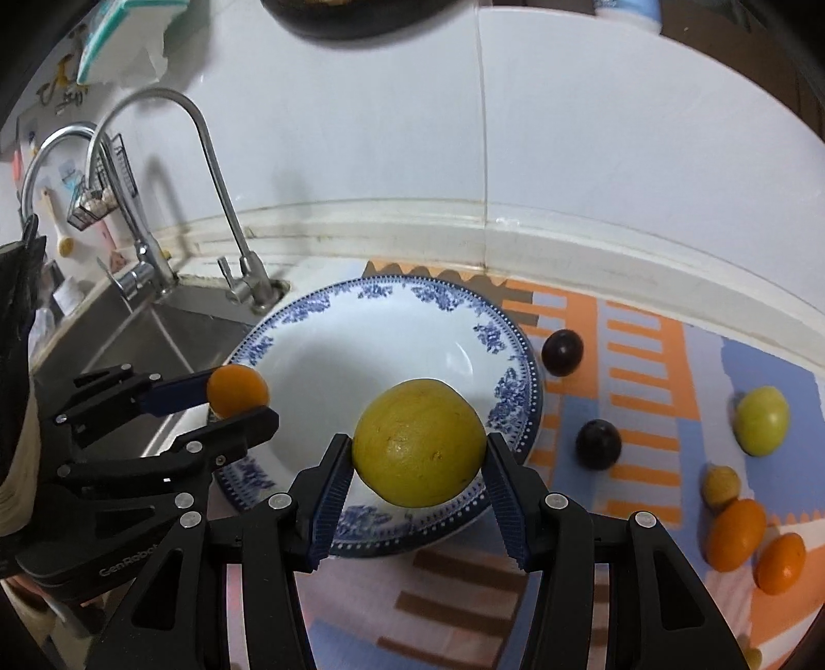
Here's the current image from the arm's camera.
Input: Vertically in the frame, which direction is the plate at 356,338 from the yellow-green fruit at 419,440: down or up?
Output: up
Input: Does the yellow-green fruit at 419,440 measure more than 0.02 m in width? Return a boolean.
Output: true
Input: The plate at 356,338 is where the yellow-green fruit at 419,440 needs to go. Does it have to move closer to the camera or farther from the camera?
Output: farther
